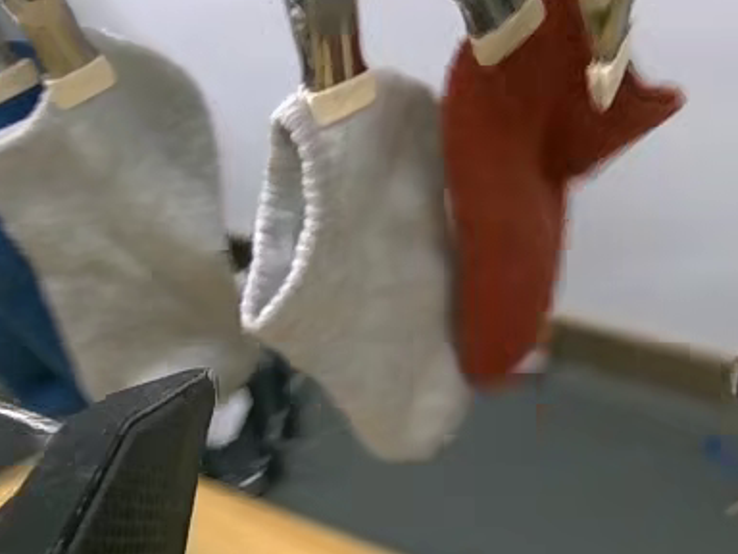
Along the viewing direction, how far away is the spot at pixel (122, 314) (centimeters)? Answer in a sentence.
Seen from the camera, the spot at pixel (122, 314) lies at a depth of 29.7 cm.
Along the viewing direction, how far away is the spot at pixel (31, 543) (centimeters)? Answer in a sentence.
Seen from the camera, the spot at pixel (31, 543) lies at a depth of 6.5 cm.
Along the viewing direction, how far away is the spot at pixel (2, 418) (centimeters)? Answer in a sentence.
Seen from the camera, the spot at pixel (2, 418) lies at a depth of 17.5 cm.
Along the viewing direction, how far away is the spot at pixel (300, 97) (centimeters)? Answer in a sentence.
Seen from the camera, the spot at pixel (300, 97) lies at a depth of 19.5 cm.
